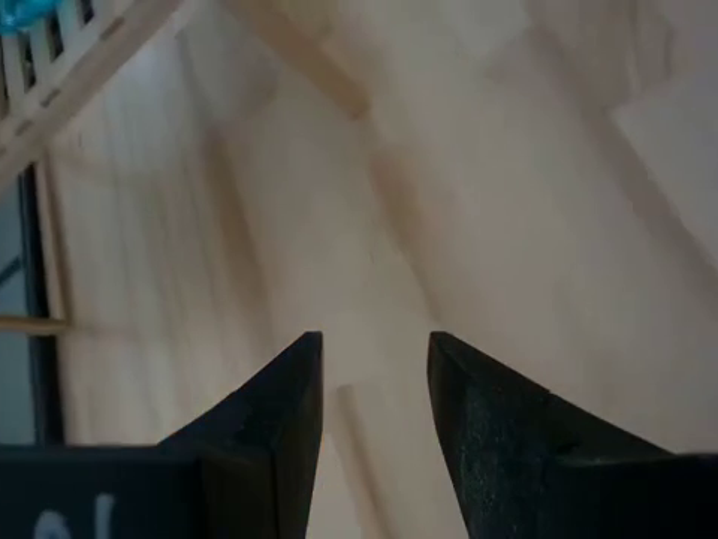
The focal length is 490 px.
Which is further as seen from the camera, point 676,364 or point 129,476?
point 676,364

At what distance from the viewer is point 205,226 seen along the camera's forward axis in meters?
0.417

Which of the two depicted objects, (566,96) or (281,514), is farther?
(566,96)

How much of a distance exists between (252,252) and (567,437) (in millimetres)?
342

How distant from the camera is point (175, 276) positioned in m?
0.423

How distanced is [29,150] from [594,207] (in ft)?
1.064

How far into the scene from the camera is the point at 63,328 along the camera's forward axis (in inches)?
19.15

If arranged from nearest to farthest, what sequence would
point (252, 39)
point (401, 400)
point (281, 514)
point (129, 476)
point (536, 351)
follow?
point (129, 476) → point (281, 514) → point (536, 351) → point (401, 400) → point (252, 39)

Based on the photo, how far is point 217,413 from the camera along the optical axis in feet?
0.220

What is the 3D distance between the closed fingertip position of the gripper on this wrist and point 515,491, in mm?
46

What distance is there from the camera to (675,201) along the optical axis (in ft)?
0.822

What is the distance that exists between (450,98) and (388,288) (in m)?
0.133

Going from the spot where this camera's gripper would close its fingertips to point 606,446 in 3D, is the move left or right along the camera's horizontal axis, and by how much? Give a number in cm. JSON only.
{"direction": "right", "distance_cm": 2.5}

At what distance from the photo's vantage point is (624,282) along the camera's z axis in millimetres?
254

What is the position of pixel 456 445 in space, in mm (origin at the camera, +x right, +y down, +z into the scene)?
(18, 32, 88)

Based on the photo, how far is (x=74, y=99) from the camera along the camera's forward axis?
0.256 metres

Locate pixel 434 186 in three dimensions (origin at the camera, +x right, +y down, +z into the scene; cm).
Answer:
(4.9, -5.4, 31.7)

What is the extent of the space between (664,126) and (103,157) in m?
0.511

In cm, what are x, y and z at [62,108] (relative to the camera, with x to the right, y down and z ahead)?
(-16.3, -8.8, 25.8)

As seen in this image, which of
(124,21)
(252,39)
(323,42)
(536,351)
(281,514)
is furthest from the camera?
(252,39)

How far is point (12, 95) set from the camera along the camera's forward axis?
0.889 ft

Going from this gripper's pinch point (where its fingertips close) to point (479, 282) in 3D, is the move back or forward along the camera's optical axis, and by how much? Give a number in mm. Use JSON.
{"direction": "forward", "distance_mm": 181}

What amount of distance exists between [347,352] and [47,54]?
0.248m

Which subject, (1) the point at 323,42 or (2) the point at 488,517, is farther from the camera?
(1) the point at 323,42

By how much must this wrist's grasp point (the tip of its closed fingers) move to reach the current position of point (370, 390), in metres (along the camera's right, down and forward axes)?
(0.001, 0.057, 0.201)

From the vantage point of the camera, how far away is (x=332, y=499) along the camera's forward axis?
309 millimetres

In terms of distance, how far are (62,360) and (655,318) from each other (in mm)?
522
